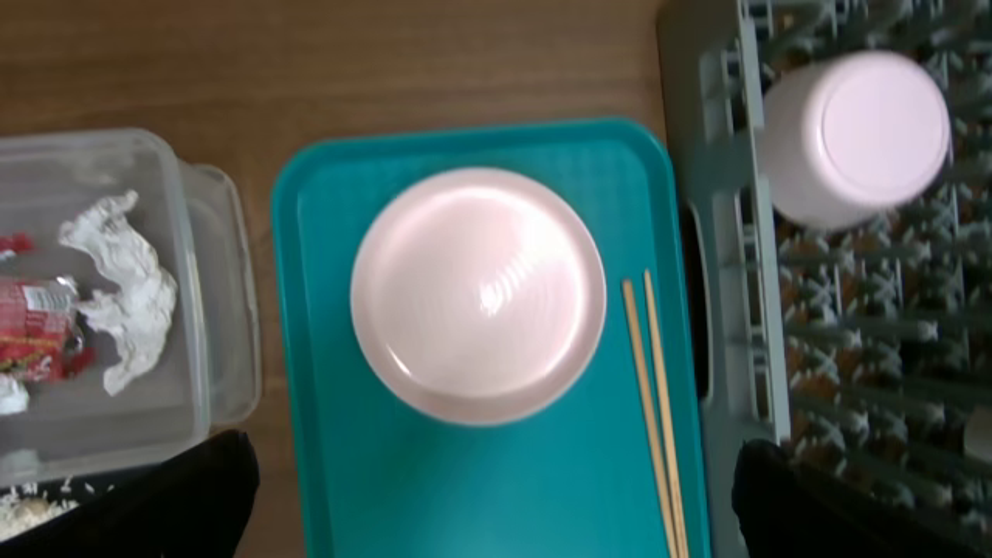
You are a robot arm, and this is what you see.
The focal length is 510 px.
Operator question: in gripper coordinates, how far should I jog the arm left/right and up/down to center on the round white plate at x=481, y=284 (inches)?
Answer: The alignment correction needed for the round white plate at x=481, y=284 in the tool frame is 0.5 inches left and 3.9 inches down.
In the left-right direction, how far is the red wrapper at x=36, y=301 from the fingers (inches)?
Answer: The side-to-side move that centers the gripper on the red wrapper at x=36, y=301 is 12.5 inches left.
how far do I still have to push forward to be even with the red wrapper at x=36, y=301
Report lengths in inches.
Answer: The fingertips would come level with the red wrapper at x=36, y=301 after a forward move of 9.1 inches.
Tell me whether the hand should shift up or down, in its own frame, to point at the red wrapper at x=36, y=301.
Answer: In the tool frame, the vertical direction toward the red wrapper at x=36, y=301 is down.
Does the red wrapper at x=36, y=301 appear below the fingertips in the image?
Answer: No.
